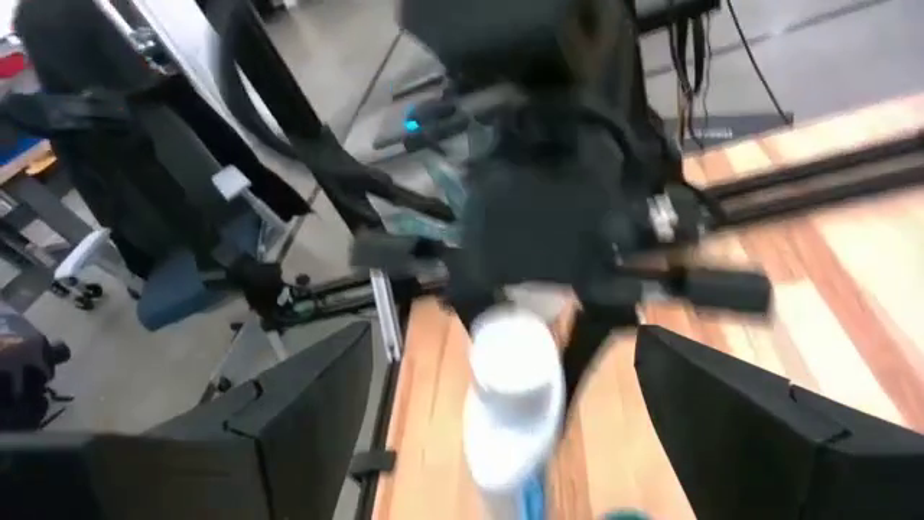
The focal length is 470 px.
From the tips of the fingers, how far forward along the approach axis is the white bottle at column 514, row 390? Approx. 27mm
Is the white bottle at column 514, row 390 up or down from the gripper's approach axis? Down
